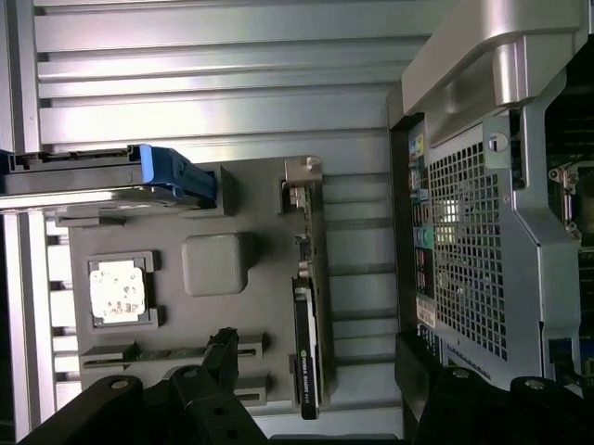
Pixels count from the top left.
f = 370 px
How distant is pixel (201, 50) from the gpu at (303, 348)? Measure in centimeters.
Straight line: 26.1 cm.

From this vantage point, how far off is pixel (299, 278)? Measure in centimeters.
Roughly 25.0 cm.

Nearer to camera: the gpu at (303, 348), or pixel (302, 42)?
The nearer one is the gpu at (303, 348).

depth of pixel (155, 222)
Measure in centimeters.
Close to 31.1 cm.

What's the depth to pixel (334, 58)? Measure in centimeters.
Somewhere near 31.8 cm.

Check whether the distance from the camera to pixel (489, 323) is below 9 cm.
no

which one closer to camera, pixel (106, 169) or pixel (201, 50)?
Closer: pixel (106, 169)

